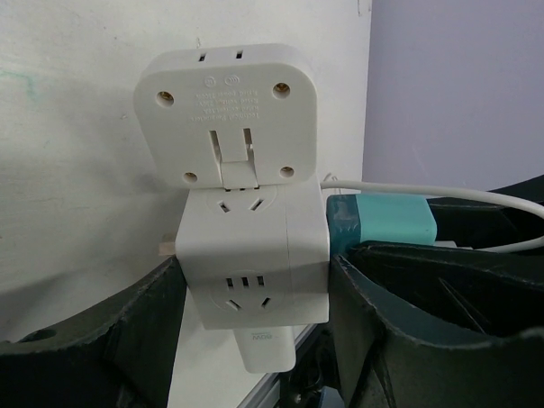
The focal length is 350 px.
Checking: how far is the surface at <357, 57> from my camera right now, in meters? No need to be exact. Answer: About 0.53 m.
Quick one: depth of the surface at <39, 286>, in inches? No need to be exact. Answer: Roughly 5 in from the viewpoint.
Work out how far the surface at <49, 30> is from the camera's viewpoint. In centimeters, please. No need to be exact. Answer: I'd estimate 13 cm.
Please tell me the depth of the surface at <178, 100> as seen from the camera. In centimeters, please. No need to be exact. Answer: 12 cm.
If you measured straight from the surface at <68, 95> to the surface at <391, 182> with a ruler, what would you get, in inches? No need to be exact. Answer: Estimated: 24 in.
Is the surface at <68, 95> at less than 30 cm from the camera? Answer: Yes.
